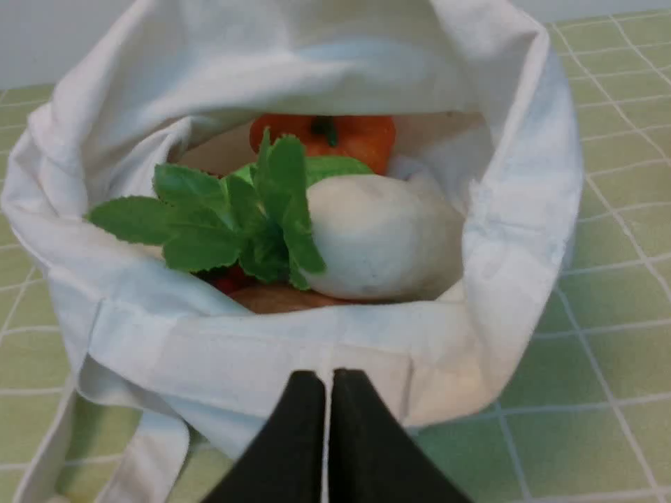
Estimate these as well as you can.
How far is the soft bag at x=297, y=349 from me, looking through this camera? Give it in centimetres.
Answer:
About 19.2 centimetres.
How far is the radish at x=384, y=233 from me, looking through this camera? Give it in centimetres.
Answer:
About 22.4 centimetres.
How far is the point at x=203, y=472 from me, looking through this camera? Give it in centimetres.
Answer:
About 24.9 centimetres.
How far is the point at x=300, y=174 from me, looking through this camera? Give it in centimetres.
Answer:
About 18.5 centimetres.
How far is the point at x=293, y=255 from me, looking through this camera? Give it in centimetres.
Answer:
About 18.9 centimetres.
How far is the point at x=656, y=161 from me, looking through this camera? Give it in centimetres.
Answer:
About 38.6 centimetres.
